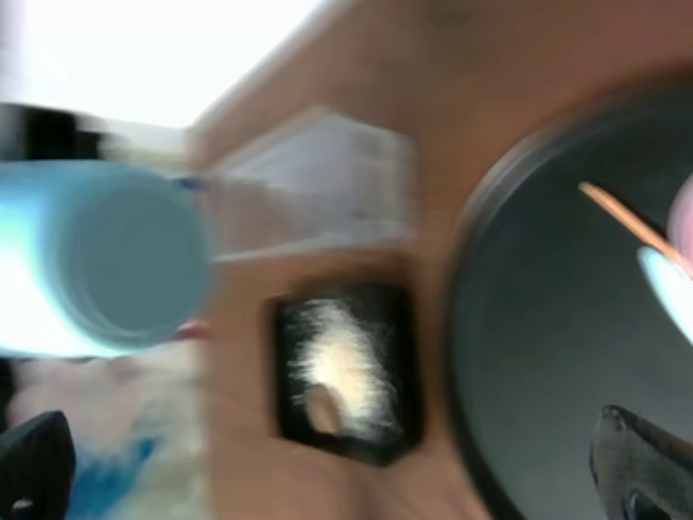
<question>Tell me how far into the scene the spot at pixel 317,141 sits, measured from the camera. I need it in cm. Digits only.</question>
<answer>57.1</answer>
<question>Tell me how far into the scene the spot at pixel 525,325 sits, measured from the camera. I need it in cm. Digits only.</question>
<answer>41.1</answer>
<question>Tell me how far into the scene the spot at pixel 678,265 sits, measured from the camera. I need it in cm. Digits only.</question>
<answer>31.5</answer>
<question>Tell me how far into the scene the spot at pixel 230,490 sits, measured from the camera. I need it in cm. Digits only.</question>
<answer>90.7</answer>
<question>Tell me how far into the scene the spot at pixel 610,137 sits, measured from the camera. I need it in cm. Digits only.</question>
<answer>35.4</answer>
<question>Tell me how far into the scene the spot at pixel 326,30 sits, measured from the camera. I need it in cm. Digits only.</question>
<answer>65.3</answer>
